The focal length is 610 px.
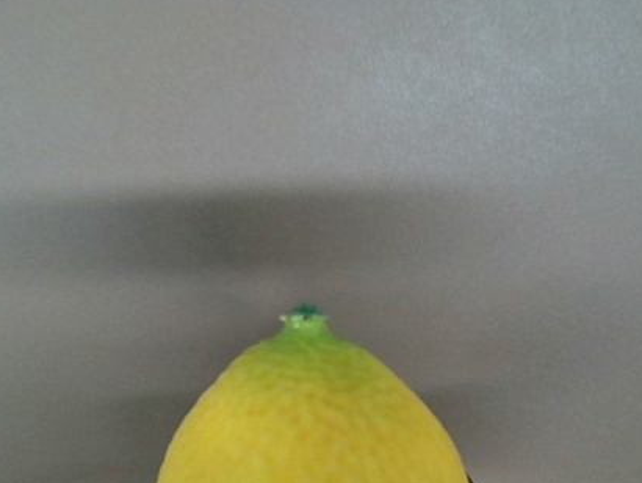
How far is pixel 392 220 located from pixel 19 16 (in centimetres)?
14.4

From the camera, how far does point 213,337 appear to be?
22.1 cm

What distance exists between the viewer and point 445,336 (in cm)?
21.2

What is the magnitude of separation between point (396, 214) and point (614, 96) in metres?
0.082

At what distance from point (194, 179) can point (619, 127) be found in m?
0.145

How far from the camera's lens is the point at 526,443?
0.703ft

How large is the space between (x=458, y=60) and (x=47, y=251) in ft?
0.520

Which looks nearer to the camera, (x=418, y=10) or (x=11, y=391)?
(x=418, y=10)

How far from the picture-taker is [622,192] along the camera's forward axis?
0.200 meters

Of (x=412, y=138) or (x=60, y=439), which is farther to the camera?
(x=60, y=439)

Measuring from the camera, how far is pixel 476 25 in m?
0.198

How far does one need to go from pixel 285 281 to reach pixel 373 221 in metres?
0.037

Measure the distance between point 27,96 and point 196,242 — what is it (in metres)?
0.076

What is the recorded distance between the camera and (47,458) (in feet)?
0.768

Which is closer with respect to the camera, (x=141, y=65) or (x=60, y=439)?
(x=141, y=65)

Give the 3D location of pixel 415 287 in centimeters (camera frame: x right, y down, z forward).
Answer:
(3.3, 1.6, 21.1)

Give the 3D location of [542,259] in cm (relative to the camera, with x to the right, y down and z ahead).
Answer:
(7.7, 0.6, 20.6)

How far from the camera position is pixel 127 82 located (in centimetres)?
21.3

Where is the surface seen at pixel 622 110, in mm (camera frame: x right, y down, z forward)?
(101, -44, 197)

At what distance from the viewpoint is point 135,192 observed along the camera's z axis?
0.218 metres

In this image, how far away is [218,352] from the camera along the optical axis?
222 mm
